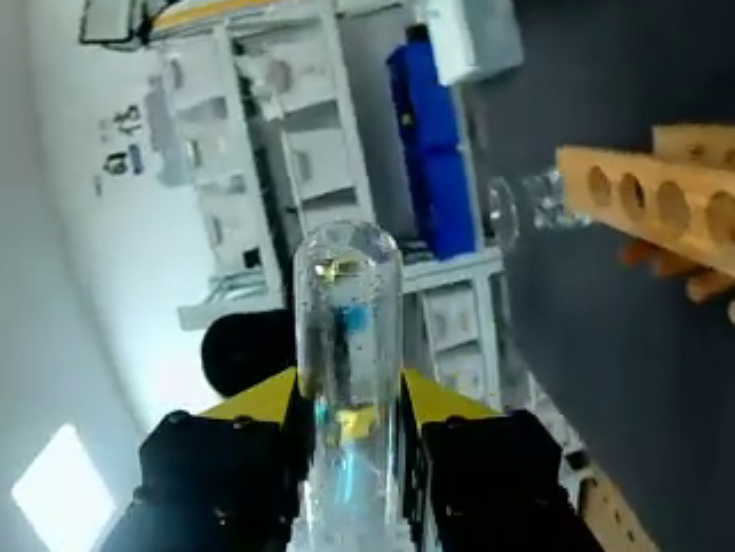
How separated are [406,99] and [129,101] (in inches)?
56.04

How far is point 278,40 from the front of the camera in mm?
1677

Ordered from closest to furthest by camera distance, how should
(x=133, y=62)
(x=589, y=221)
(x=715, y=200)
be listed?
(x=715, y=200) → (x=589, y=221) → (x=133, y=62)

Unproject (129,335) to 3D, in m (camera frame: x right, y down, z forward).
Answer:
(-1.371, 0.386, 2.565)

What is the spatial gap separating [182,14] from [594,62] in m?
1.652

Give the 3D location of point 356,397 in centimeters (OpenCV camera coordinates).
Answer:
(-0.2, 2.8, 10.7)

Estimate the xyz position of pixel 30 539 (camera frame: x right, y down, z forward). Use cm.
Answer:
(-148.8, 129.1, 156.8)

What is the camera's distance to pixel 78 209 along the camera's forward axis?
7.624 feet

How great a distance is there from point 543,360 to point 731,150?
1.545ft

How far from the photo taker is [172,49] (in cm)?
161.1

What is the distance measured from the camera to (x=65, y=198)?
2301 millimetres

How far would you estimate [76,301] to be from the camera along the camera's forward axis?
7.891 feet

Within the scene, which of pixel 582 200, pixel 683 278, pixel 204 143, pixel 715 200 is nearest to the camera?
pixel 715 200

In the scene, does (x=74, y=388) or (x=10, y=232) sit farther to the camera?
(x=74, y=388)

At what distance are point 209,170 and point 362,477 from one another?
6.158 feet

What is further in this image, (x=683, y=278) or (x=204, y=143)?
(x=204, y=143)

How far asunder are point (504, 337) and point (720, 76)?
88.54 inches

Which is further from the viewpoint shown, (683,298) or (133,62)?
(133,62)

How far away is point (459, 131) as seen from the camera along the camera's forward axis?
1735 millimetres

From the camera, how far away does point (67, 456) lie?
1.989 m

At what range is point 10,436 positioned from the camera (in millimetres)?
1652

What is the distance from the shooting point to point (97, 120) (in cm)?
217.8

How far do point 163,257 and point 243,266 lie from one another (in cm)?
47.0
